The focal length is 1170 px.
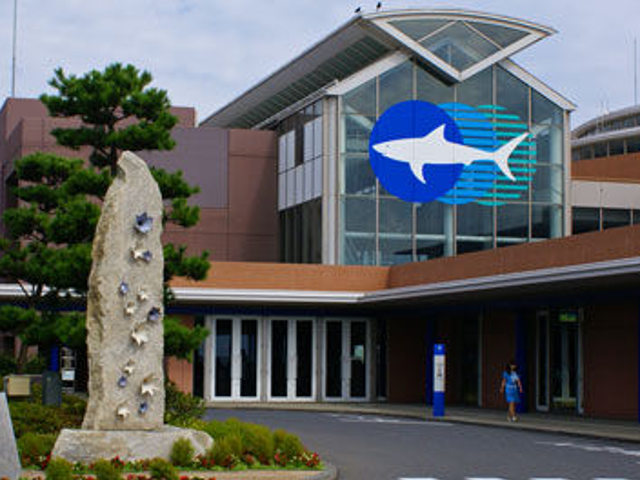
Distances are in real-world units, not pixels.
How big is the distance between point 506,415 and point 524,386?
1710 millimetres

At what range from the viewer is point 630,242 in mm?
28631

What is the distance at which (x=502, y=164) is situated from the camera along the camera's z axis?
44464mm

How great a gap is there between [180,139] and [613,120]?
38.9 metres

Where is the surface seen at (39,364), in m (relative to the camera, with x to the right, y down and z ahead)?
(-10.24, 4.54, 42.42)

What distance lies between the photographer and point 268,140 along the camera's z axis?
4852cm

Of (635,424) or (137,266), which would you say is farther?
(635,424)

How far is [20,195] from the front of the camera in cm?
2617

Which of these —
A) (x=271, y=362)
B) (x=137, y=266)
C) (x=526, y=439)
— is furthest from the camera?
(x=271, y=362)

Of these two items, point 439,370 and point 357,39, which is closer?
point 439,370

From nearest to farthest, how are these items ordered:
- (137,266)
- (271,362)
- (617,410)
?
(137,266), (617,410), (271,362)

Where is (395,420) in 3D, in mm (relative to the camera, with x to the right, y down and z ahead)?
(1938, 4657, 30362)

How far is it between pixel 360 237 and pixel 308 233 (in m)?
2.57

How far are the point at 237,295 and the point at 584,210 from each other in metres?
16.8

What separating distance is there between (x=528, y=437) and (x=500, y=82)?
22649 millimetres

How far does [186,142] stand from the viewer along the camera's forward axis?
47.7 meters

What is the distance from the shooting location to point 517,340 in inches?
1318

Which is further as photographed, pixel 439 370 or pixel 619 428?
pixel 439 370

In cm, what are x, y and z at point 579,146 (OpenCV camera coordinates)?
(1659, -601, 7604)

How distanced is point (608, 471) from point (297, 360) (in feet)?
74.5

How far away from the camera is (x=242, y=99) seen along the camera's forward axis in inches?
2078

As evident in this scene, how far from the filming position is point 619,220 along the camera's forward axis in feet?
157

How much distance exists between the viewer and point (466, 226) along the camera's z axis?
4372 centimetres
